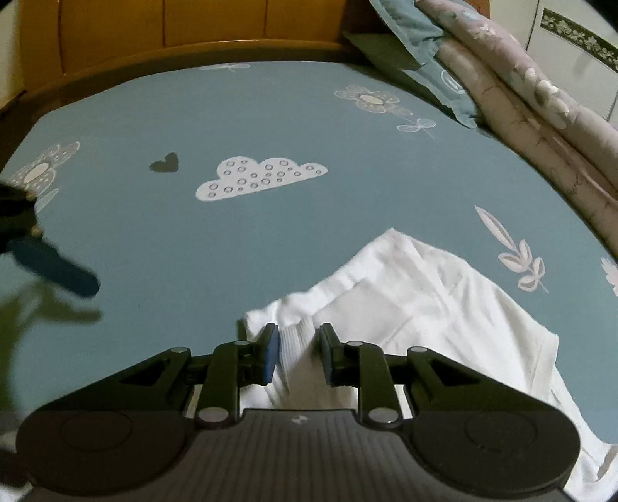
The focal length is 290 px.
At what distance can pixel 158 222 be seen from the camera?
0.720ft

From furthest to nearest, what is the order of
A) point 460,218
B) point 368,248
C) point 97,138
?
1. point 97,138
2. point 460,218
3. point 368,248

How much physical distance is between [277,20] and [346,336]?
0.781 m

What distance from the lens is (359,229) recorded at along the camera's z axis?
23.6 cm

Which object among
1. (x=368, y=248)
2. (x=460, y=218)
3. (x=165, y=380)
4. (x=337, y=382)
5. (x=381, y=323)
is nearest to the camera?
(x=165, y=380)

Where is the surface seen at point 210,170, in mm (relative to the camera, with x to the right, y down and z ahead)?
(-92, -98, 272)

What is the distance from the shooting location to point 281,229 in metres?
0.226

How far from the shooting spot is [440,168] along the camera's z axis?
33.0cm

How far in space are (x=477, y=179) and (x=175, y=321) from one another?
397 millimetres

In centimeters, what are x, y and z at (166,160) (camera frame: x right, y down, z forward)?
(-14.8, -11.8, 28.0)

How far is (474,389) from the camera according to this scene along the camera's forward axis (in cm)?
5.8

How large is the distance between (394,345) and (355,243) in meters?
0.098

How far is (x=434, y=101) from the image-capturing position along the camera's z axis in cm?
53.0

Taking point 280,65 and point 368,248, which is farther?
point 280,65

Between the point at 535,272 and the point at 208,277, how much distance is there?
1.036 feet

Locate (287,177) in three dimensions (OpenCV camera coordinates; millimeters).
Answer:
(-12, -88, 275)

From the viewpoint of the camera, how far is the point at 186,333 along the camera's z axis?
0.163m

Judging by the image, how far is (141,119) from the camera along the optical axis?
0.354 metres

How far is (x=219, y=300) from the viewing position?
0.180m

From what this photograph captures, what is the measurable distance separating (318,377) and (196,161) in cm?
25.1

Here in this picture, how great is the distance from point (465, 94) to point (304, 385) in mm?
690

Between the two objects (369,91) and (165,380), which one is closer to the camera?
(165,380)

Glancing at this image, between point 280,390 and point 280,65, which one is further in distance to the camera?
point 280,65
